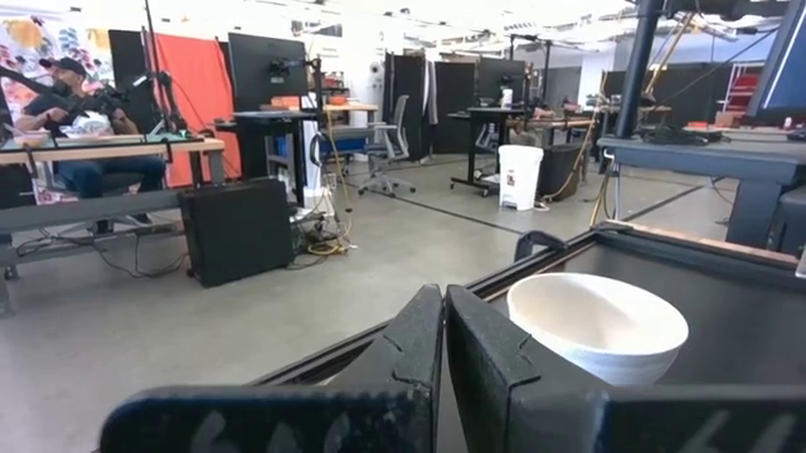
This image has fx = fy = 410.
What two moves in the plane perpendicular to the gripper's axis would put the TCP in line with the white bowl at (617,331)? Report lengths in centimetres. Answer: right 19.5 centimetres, then down 17.2 centimetres
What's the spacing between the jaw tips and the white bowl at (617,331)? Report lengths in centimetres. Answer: 35.6 centimetres
